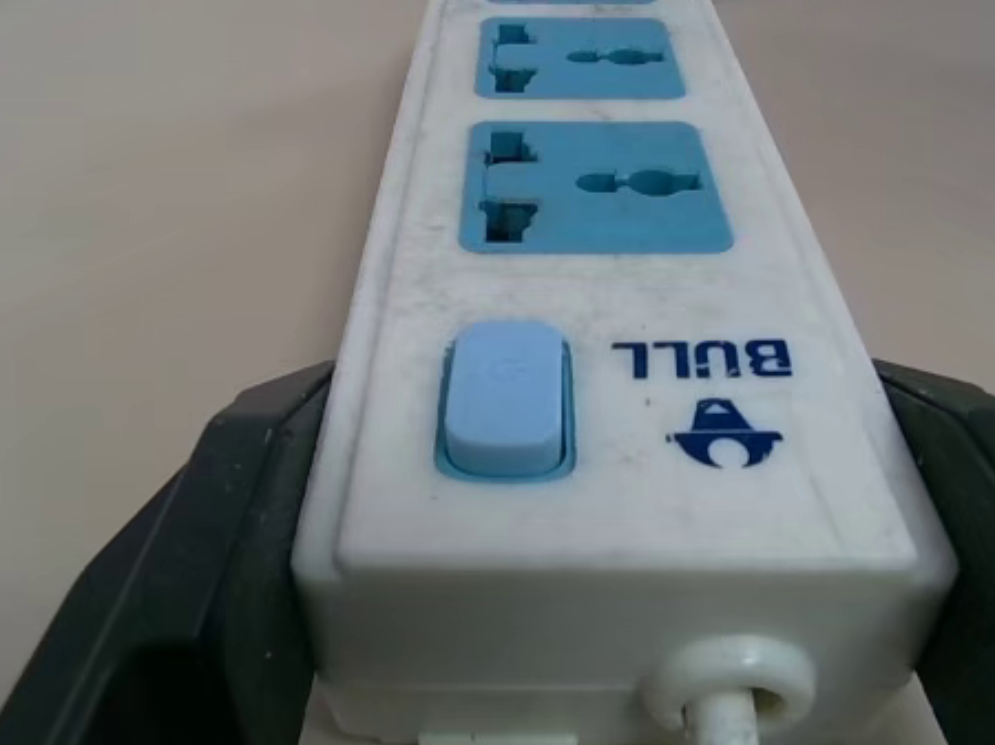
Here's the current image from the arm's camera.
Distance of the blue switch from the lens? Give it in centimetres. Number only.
7.9
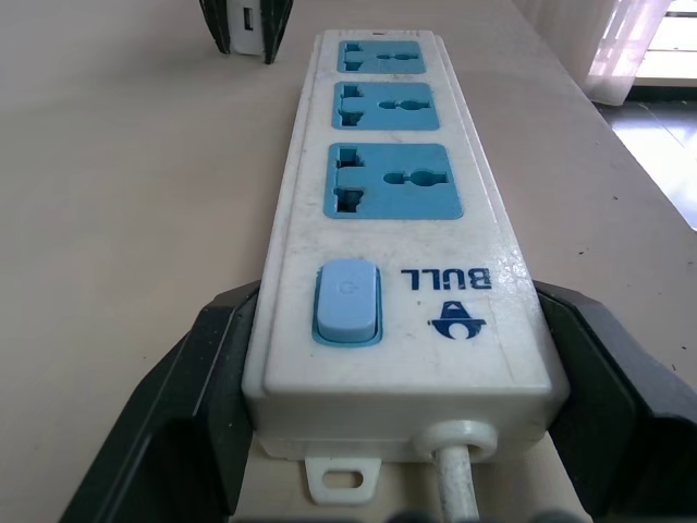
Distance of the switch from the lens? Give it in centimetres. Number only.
7.9
